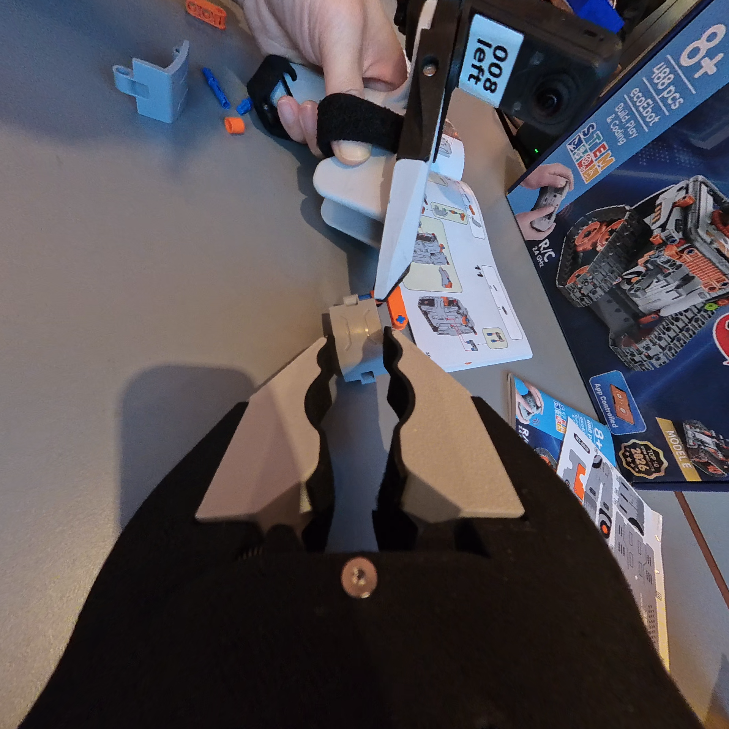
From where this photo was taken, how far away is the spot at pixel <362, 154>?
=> It's 15.5 centimeters away.
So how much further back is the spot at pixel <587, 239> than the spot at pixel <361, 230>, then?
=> Around 9.5 centimeters, I think.
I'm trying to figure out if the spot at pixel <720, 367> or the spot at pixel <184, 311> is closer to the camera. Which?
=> That's the spot at pixel <184, 311>.
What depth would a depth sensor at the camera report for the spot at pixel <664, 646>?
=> The camera is 20.9 centimeters from the spot at pixel <664, 646>.
